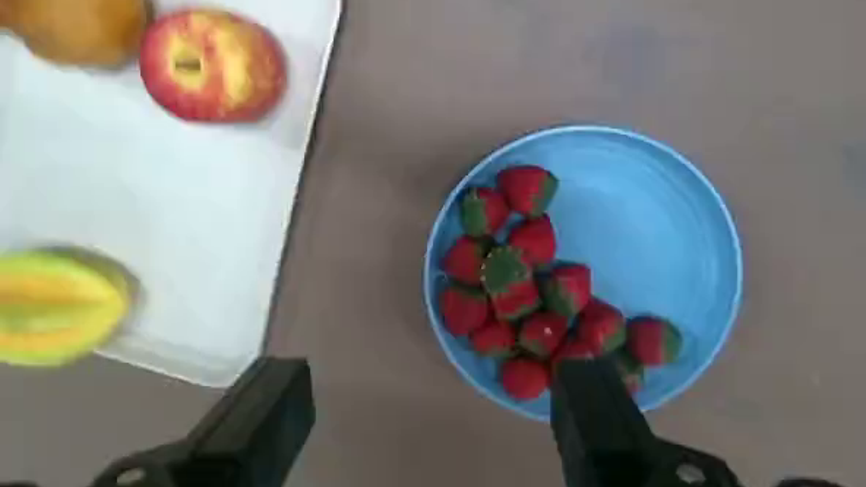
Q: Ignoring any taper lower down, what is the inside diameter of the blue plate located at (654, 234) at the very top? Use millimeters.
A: 191 mm
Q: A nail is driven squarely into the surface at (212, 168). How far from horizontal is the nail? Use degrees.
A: 89°
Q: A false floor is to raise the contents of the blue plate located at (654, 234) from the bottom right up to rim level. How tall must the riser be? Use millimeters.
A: 25 mm
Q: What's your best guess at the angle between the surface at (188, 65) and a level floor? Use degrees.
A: 6°
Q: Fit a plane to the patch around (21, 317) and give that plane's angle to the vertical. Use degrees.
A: 65°
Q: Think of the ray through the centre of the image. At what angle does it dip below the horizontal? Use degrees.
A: 72°
